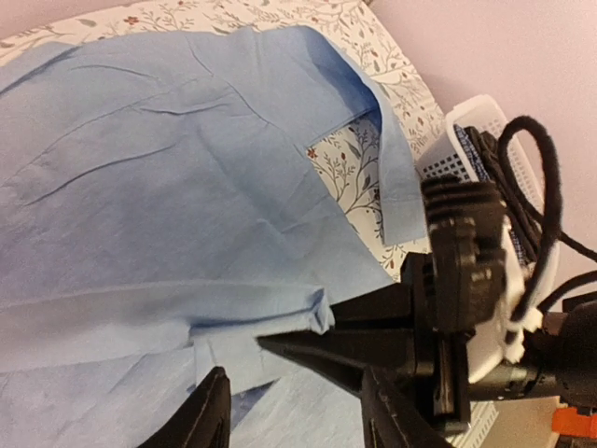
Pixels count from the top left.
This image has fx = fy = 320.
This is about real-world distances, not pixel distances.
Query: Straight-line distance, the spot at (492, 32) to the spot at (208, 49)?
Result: About 52.1 cm
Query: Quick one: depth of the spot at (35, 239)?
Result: About 21.3 cm
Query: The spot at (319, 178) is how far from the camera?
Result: About 36.5 cm
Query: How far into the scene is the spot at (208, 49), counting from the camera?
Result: About 34.8 cm
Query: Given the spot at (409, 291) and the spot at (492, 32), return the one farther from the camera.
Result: The spot at (492, 32)
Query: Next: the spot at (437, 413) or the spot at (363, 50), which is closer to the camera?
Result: The spot at (437, 413)
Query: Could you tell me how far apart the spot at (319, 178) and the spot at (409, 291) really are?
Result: About 23.3 cm
